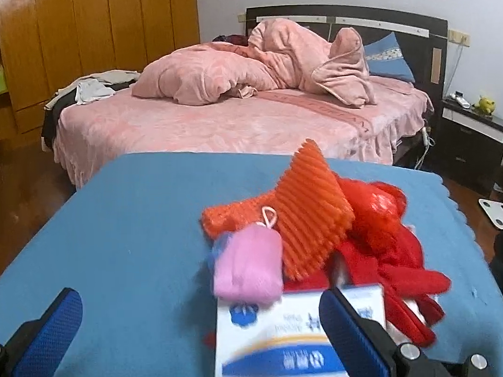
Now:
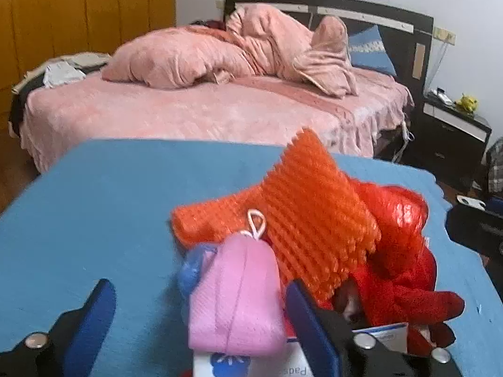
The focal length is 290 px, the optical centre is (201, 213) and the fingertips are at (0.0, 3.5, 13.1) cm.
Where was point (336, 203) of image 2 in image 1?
[324, 195]
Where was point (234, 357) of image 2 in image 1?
[246, 306]
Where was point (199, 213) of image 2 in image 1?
[225, 212]
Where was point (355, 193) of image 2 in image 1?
[338, 187]
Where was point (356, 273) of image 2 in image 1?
[342, 249]
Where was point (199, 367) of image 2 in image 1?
[221, 316]
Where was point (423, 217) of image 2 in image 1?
[400, 205]
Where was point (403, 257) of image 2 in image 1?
[383, 237]
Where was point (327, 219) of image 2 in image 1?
[318, 208]
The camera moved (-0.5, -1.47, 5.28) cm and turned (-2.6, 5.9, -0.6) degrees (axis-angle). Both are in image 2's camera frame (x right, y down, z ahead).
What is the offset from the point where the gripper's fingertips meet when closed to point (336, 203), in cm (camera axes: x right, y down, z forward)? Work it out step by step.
In image 1: (324, 195)
Lens distortion: large, but it mostly cancels out here
With the camera's turn undone = (324, 195) rotated by (2.6, -5.9, 0.6) degrees = (291, 184)
Parallax in x = 291 − 336 = -45 px
Pixels from centre = 291 − 201 = 90 px
Depth = (focal length × move right − pixels from centre × move ahead) ÷ parallax = (290 × (-0.5) − 90 × 5.28) ÷ (-45) = (-145 − 475.2) ÷ (-45) = -620.2 ÷ (-45) = 13.8 cm
Right of the camera ≈ 7.0 cm
Down from the camera ≈ -0.5 cm
From the fingertips = (right, down, depth) − fingertips = (7.0, -0.5, 13.8) − (0.0, 3.5, 13.1) = (7.0, -4.0, 0.7) cm
Would closing now pinch that exact spot? no
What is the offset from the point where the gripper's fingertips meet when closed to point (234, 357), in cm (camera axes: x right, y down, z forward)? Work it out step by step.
In image 1: (246, 306)
Lens distortion: too large to triangulate
Depth ≈ 11.8 cm
Right of the camera ≈ 1.5 cm
Down from the camera ≈ 6.4 cm
From the fingertips = (right, down, depth) − fingertips = (1.5, 6.4, 11.8) − (0.0, 3.5, 13.1) = (1.5, 2.9, -1.3) cm
Would closing now pinch that exact spot? no
